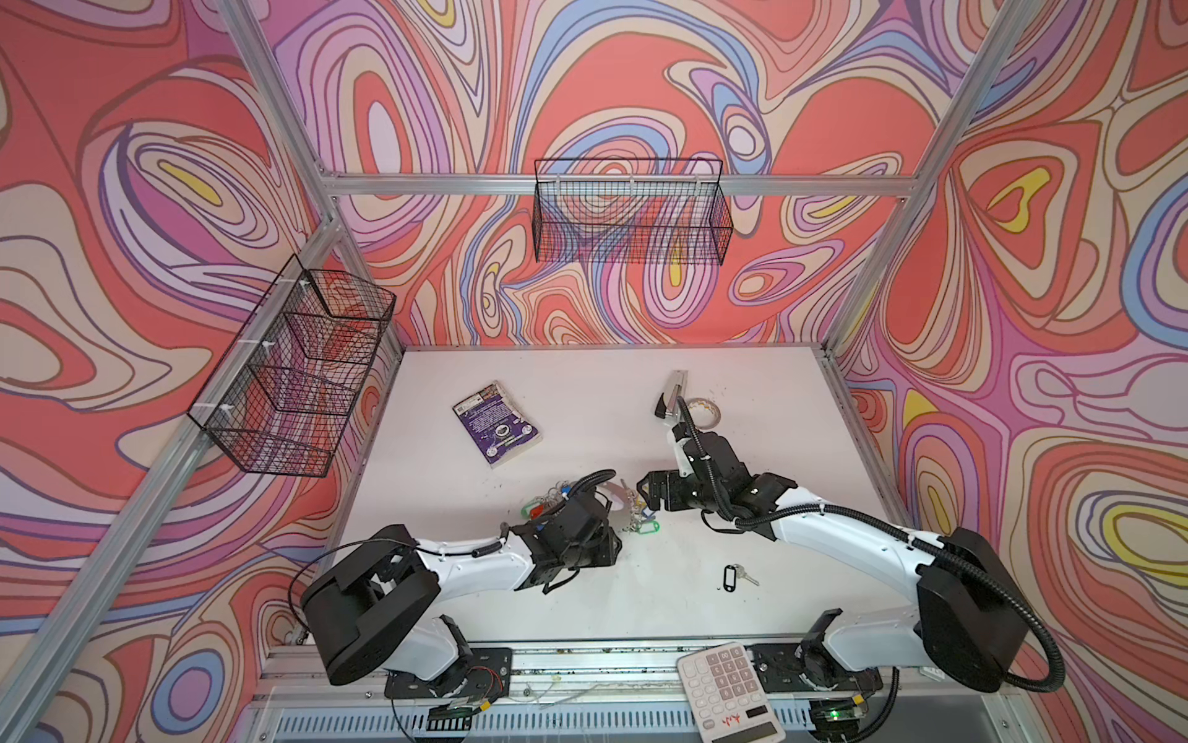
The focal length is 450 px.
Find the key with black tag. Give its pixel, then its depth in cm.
(731, 573), 85.6 cm
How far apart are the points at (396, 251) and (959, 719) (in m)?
1.375
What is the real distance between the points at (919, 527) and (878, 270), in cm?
59.0
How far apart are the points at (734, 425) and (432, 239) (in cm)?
82.4
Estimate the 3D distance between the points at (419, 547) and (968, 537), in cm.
56.3
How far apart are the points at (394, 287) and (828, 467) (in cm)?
111.2
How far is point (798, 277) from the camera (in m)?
1.134
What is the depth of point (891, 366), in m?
1.038
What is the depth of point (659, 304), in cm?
119.0
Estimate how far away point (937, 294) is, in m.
0.896
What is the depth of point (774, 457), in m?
1.023
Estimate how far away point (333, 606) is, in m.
0.442
